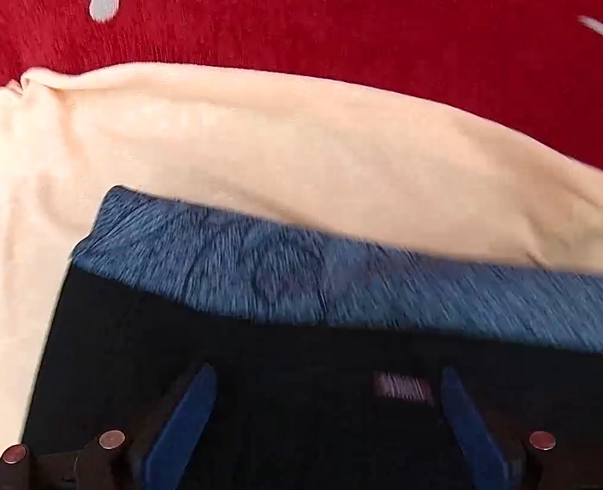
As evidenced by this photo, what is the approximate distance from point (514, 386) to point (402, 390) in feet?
0.152

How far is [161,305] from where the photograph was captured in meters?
0.151

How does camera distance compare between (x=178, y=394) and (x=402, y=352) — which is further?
(x=402, y=352)

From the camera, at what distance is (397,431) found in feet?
0.391

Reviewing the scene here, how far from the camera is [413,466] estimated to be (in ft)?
0.366

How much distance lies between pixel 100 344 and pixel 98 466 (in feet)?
0.293

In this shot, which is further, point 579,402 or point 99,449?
point 579,402

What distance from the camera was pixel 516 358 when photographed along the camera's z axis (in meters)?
0.126

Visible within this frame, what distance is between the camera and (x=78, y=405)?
0.129 metres

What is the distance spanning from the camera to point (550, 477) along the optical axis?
0.177 ft

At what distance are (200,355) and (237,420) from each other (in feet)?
0.099

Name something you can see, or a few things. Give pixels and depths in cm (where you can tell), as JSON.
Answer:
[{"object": "blue-grey waistband", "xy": [444, 290]}, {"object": "dark pants", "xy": [324, 487], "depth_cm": 11.1}, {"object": "peach cloth", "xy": [264, 140]}]

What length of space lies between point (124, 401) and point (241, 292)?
0.069m

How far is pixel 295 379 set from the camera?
0.436 feet

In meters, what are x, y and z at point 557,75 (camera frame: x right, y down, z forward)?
(0.108, -0.076, 0.120)

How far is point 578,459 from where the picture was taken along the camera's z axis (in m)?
0.057

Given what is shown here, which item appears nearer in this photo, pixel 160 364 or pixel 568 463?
pixel 568 463

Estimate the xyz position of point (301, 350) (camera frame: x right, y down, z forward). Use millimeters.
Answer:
(0, 40, 138)
